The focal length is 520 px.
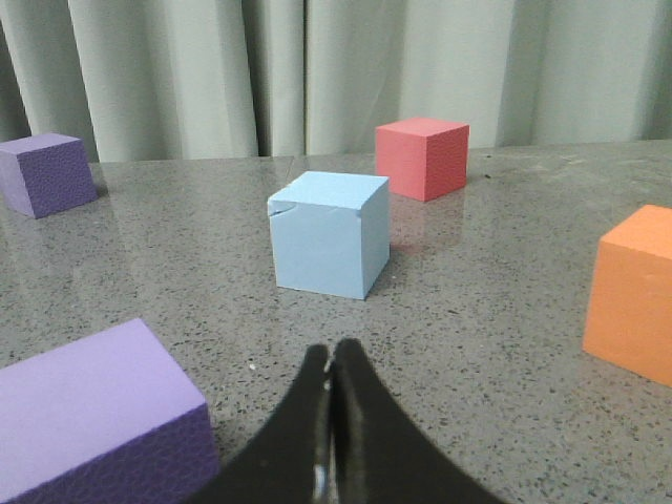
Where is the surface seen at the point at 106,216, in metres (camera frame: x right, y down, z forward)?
(-0.202, -0.021, 0.465)

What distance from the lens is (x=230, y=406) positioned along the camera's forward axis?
0.235 meters

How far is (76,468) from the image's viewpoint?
0.134 m

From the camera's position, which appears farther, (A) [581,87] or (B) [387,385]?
(A) [581,87]

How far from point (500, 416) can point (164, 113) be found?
1.782 feet

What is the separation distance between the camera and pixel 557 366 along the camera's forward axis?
249 mm

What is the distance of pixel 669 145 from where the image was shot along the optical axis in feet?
1.943

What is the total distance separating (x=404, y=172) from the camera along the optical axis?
47.0 centimetres

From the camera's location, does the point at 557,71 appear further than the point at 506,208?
Yes

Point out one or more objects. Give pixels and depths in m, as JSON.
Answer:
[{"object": "cracked blue block", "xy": [329, 234], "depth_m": 0.306}]

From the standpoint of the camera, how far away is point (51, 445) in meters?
0.140

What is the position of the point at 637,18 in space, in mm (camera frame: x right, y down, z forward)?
(334, -242, 569)

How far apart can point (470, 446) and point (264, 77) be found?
19.70 inches

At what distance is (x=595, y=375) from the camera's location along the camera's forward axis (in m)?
0.242

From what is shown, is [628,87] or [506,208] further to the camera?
[628,87]

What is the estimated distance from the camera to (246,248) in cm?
39.0

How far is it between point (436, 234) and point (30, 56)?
0.514 meters

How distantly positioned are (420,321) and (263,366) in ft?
0.298
